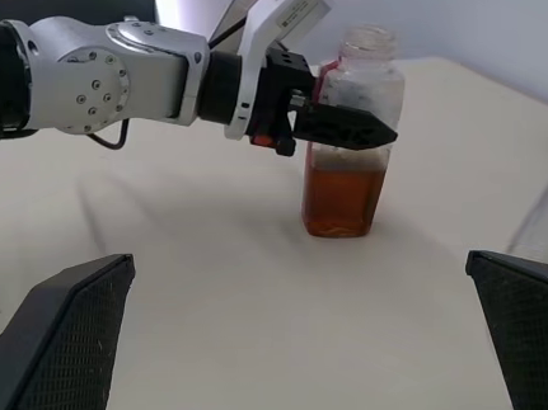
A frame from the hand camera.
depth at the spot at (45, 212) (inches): 15.8
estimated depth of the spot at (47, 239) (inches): 14.6
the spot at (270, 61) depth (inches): 13.5
